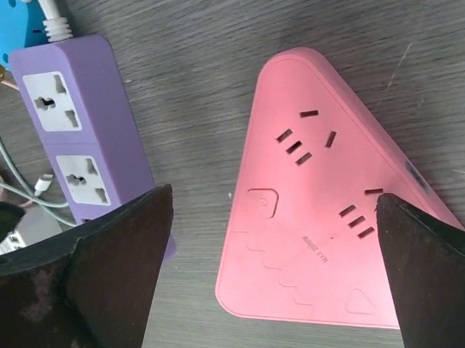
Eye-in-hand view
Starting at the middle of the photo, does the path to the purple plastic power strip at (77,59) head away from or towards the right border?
away from

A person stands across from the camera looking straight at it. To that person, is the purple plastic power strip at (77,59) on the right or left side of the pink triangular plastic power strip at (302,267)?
right

